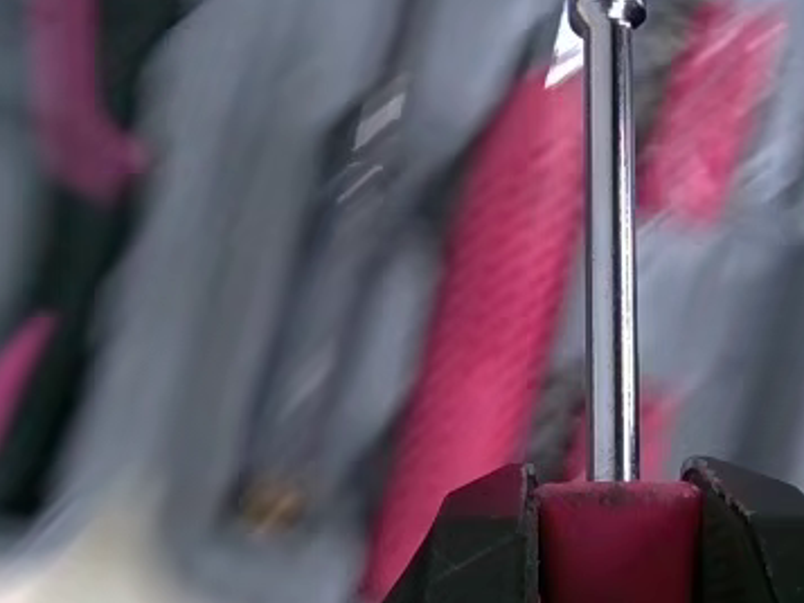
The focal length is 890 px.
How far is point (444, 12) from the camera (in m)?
0.16
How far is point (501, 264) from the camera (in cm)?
16.1
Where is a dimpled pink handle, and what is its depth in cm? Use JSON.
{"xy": [514, 235], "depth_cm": 16.2}
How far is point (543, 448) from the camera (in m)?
0.17
